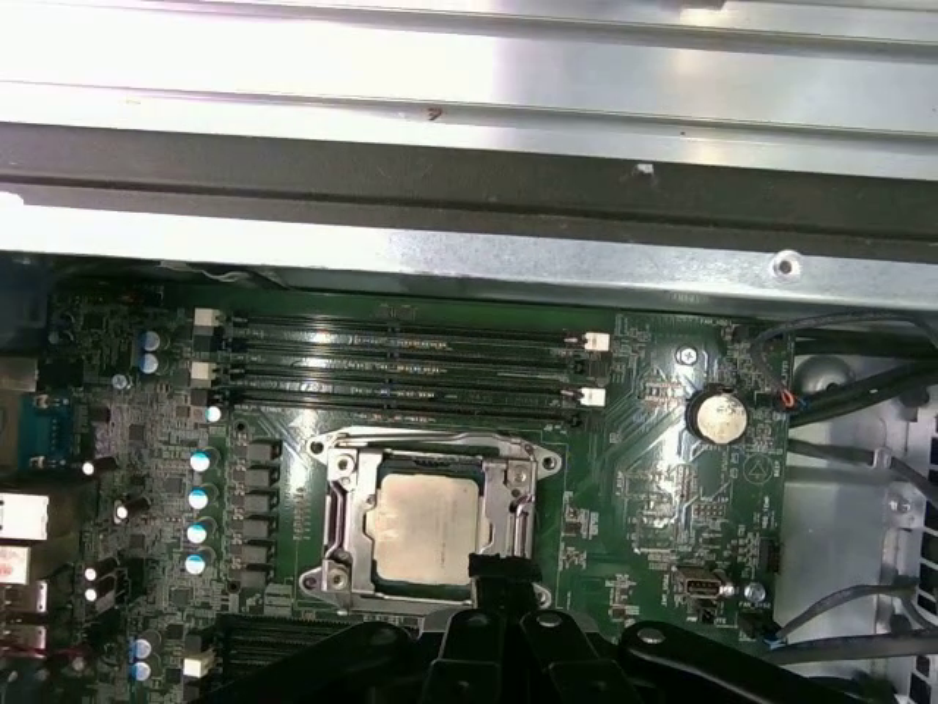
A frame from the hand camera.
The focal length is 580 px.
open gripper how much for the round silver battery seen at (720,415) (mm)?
Roughly 24 millimetres.
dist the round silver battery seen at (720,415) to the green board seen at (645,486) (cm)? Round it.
Roughly 4 centimetres.
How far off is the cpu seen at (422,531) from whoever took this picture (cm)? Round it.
Roughly 23 centimetres.
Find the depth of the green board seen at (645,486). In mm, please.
Roughly 239 millimetres.
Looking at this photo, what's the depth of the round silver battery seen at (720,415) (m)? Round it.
Roughly 0.23 metres.
